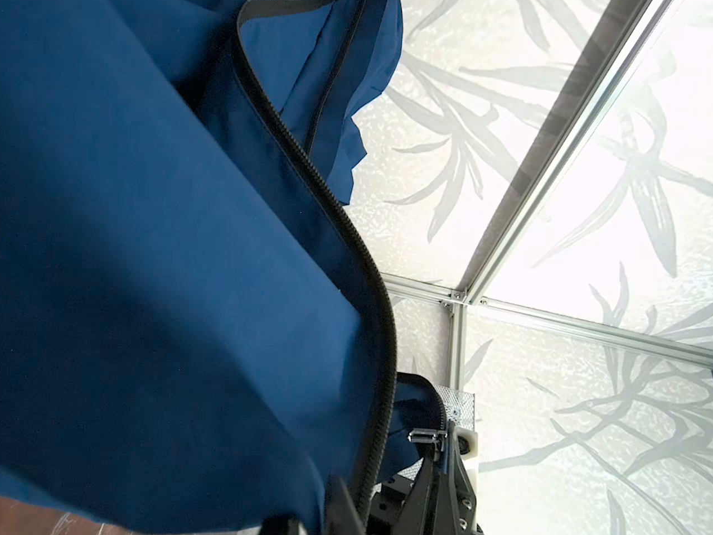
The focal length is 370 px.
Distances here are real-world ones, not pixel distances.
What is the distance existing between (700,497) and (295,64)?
1060 mm

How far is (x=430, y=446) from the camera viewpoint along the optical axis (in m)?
0.259

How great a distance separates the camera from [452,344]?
35.83 inches

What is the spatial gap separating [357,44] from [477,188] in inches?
19.64

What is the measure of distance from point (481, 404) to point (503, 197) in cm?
42.2

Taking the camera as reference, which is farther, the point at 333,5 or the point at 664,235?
the point at 664,235

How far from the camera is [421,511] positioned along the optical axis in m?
0.256

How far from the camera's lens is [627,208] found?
720 millimetres

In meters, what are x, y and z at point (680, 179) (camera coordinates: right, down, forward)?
(0.500, -0.128, 0.660)

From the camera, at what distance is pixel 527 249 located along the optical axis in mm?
837

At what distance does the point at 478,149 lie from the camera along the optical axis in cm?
68.1

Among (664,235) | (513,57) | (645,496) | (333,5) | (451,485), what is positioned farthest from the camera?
(645,496)

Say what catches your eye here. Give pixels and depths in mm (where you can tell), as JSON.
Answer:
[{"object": "dark zipper teeth", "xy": [384, 327]}, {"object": "small metal zipper slider", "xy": [424, 437], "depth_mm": 254}]

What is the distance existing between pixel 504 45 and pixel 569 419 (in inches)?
28.40

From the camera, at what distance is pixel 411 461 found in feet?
0.951

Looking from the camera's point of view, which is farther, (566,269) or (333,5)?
(566,269)

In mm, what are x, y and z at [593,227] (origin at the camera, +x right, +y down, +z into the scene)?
(434, -68, 764)

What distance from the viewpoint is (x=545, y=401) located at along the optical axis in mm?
888
